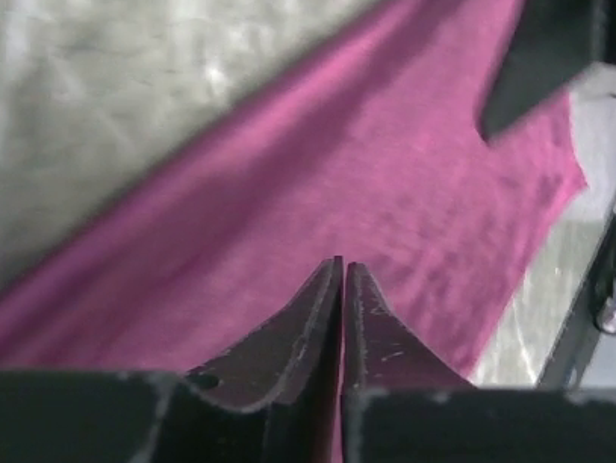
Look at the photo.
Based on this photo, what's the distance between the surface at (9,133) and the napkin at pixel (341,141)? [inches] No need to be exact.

That's roughly 5 in.

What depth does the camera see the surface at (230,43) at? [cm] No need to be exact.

18 cm, roughly.

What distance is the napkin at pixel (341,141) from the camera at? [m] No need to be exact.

It's roughly 0.23 m from the lens.

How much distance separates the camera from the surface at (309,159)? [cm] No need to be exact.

Roughly 22 cm from the viewpoint.

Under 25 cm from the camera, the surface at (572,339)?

no

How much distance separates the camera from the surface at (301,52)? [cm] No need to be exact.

Roughly 20 cm from the viewpoint.

